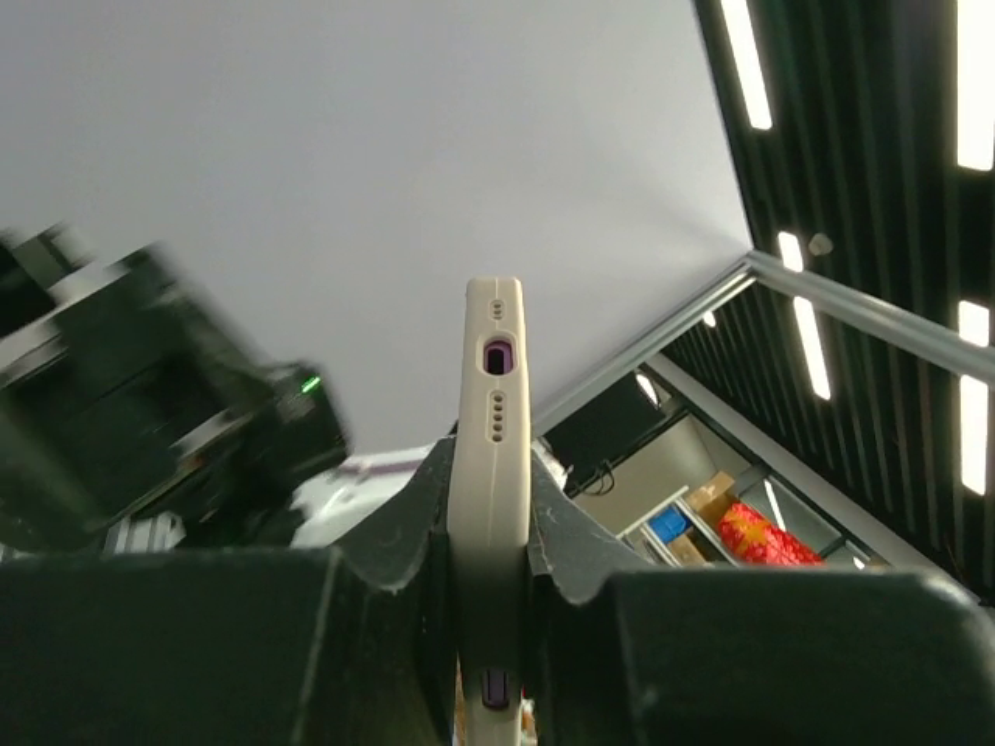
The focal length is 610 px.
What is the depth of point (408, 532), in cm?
8.8
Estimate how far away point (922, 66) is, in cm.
179.2
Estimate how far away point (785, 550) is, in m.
3.528
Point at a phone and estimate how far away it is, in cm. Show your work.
Pixel: (492, 462)
Endpoints: (448, 511), (529, 512)
Span in the image = sqrt((529 - 448)^2 + (512 - 511)^2) = 81 px
Actual span ≈ 1.2 cm
Distance = focal length * actual span / span in the image = 610 * 1.2 / 81 = 9.0 cm
